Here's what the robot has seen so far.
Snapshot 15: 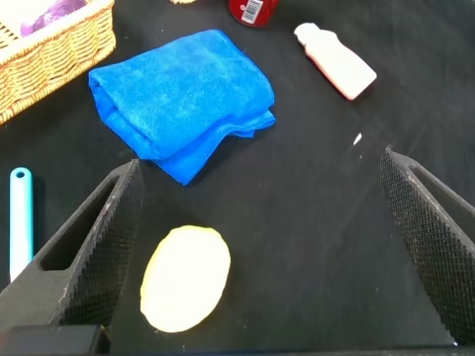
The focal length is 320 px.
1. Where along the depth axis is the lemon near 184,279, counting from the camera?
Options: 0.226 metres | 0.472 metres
0.226 metres
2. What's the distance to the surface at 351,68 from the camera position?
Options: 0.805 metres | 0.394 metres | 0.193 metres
0.394 metres
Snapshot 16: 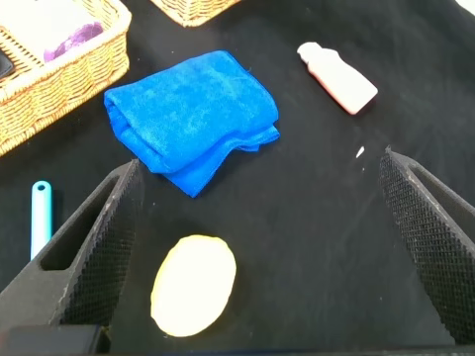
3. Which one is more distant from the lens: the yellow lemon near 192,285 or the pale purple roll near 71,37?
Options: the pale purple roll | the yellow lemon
the pale purple roll
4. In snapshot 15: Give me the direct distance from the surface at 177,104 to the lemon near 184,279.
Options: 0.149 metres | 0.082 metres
0.149 metres
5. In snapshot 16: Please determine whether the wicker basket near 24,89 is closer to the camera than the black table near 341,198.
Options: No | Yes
Yes
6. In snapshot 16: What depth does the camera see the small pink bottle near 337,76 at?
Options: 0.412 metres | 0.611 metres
0.412 metres
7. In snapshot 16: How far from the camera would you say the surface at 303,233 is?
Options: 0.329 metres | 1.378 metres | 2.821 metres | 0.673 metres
0.329 metres
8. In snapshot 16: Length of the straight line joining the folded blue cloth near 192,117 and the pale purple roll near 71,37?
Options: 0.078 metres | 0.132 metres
0.132 metres
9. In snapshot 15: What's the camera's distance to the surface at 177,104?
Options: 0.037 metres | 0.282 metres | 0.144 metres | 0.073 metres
0.282 metres
